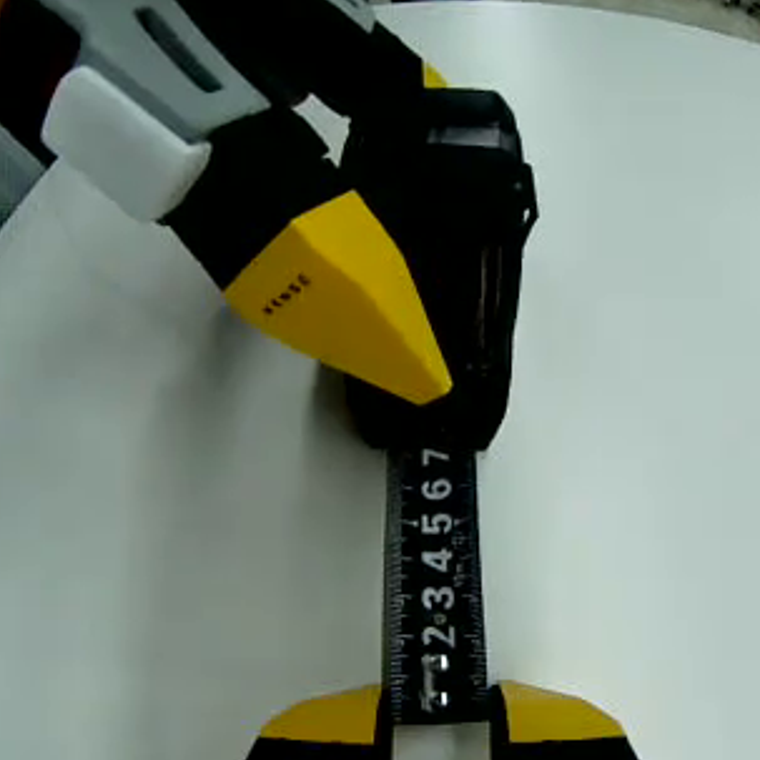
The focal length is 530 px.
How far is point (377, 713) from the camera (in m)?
0.091
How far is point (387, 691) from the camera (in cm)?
10.8
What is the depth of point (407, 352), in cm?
10.2
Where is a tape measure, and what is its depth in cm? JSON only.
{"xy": [437, 683], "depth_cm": 11.1}
